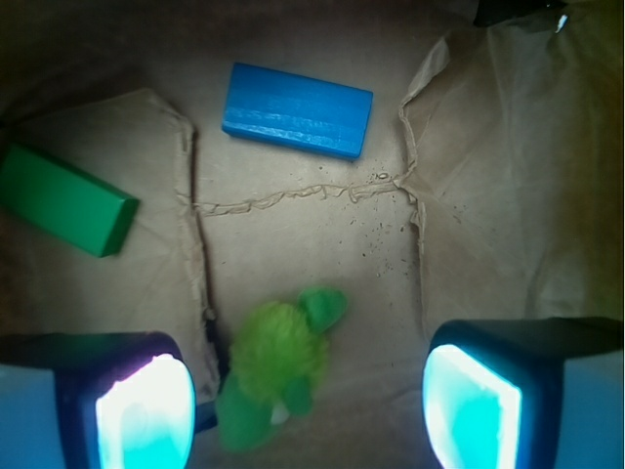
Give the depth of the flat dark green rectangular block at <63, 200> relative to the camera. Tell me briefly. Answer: 14.0 cm.
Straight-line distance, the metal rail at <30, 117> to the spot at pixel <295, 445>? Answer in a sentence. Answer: No metal rail in view, so I can't say.
